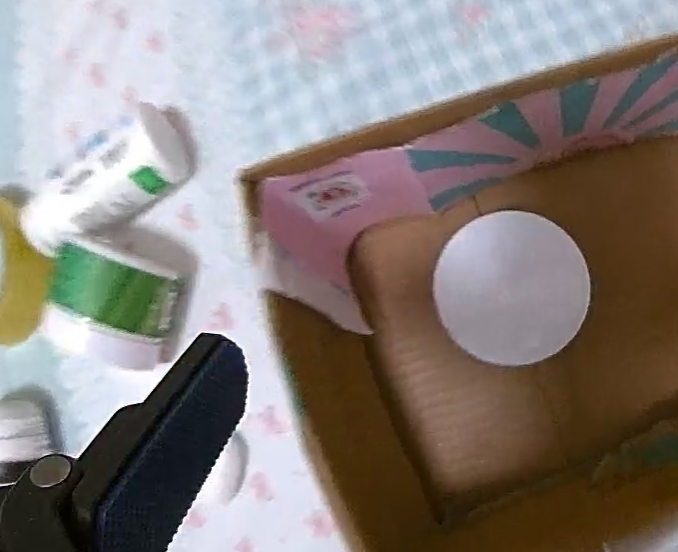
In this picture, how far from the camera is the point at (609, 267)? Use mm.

Somewhere near 266mm.

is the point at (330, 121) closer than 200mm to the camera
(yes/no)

No

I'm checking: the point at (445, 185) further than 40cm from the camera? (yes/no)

No

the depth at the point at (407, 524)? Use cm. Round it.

The depth is 24cm.

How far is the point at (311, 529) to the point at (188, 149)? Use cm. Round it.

21cm or so.

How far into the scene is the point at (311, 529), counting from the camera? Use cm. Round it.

I'd say 29cm.

